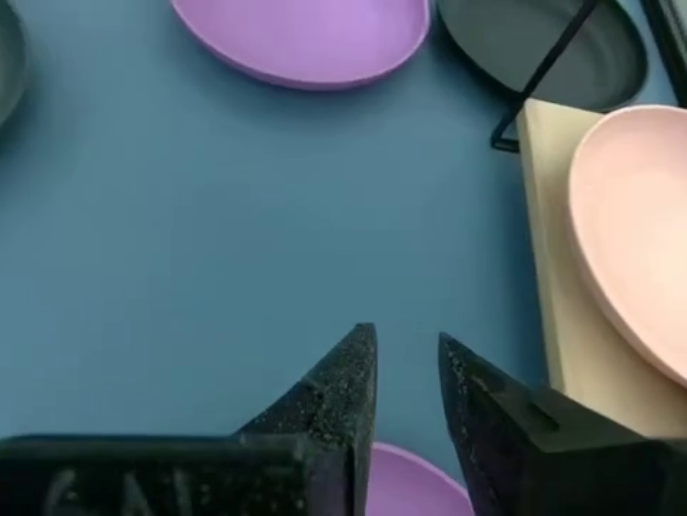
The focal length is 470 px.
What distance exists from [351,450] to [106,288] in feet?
0.748

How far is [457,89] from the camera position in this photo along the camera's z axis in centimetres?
35.6

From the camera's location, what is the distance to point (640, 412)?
22.7 cm

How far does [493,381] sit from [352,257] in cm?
21.2

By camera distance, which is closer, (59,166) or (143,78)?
(59,166)

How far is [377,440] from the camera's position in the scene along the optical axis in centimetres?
24.6

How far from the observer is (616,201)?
0.930ft

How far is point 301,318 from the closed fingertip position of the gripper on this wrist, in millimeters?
160

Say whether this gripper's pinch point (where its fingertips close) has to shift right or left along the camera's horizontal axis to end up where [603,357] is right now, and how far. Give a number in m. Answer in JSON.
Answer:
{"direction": "right", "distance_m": 0.122}

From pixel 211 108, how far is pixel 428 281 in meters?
0.182

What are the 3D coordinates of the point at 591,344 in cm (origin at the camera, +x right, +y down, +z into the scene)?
(13.0, 4.5, 23.7)

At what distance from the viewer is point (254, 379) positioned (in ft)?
0.809

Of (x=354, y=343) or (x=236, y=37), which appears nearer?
(x=354, y=343)

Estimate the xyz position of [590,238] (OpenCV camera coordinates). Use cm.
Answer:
(14.5, -1.1, 26.7)

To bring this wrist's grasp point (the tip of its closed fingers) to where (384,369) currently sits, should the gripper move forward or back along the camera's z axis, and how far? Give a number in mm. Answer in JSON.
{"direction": "forward", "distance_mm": 153}

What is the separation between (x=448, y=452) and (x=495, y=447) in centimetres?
19.9

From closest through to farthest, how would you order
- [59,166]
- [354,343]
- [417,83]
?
1. [354,343]
2. [59,166]
3. [417,83]

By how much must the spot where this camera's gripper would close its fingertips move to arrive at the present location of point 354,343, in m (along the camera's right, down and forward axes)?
(-0.011, -0.002, -0.016)

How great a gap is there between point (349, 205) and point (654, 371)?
19.5 cm

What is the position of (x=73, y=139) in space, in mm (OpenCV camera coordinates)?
(-162, -71, 281)

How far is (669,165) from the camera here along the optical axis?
302 millimetres

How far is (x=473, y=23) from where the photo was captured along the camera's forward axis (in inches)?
15.17

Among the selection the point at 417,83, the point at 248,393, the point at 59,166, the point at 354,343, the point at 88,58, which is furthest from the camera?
the point at 417,83

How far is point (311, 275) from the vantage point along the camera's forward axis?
275mm

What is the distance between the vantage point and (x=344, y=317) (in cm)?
26.9
